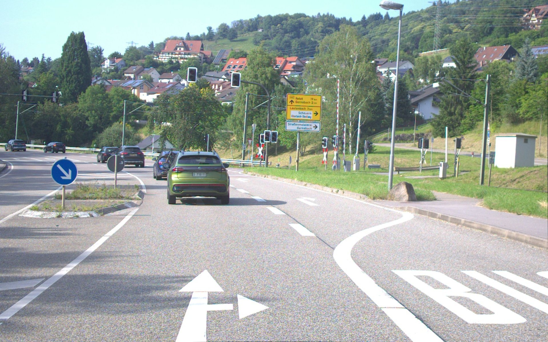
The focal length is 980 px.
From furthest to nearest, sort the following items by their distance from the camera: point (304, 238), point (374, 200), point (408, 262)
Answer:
1. point (374, 200)
2. point (304, 238)
3. point (408, 262)

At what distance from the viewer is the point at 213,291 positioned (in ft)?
35.9

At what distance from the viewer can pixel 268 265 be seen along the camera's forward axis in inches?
533

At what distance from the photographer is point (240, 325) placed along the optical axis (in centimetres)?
885

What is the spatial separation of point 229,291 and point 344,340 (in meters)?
3.02

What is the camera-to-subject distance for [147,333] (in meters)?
8.54

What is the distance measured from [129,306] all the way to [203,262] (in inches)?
154

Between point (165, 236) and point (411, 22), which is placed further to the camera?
point (411, 22)

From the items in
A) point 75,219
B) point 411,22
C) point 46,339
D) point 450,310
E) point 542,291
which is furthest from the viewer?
point 411,22

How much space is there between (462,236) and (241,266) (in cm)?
678

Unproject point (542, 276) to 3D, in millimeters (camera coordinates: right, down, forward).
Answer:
(3540, 1418, 12791)

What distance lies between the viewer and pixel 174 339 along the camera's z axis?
27.2 ft

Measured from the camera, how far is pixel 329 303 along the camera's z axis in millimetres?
10209

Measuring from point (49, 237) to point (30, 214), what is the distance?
6.28 meters

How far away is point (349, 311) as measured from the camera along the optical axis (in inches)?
382

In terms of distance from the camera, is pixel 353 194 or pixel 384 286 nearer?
pixel 384 286

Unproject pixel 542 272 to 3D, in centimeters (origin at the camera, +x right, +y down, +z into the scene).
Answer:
(361, 140, 1307)

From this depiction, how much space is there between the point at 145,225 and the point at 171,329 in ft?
38.9

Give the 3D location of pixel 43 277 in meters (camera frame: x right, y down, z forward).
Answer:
(-2.81, 1.35, 12.05)

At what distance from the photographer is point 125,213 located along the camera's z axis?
2381 centimetres

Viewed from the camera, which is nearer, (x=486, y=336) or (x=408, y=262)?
(x=486, y=336)

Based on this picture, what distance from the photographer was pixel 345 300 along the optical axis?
1044 cm

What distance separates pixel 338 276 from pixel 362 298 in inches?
73.5
